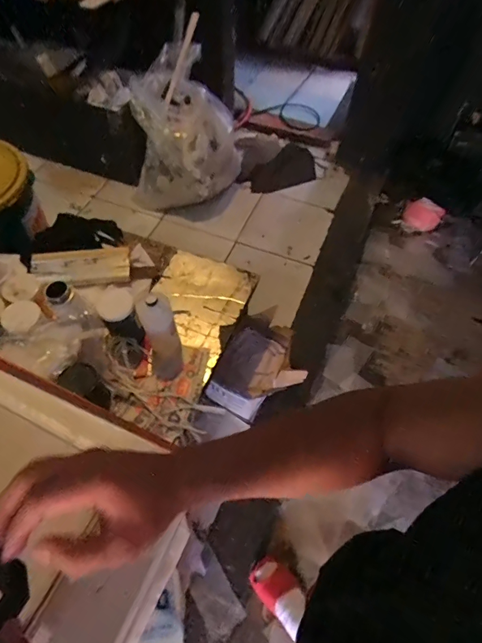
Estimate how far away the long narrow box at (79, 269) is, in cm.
128.4
